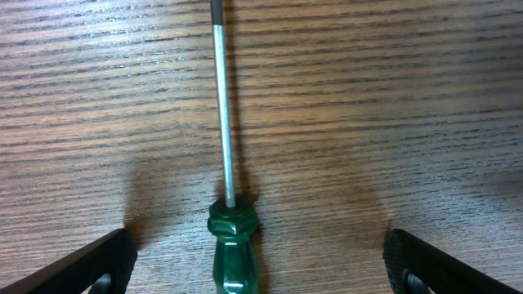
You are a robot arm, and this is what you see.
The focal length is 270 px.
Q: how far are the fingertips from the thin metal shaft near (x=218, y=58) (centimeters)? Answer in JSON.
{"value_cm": 6.3}
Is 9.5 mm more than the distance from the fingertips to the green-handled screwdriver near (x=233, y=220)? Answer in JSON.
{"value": false}
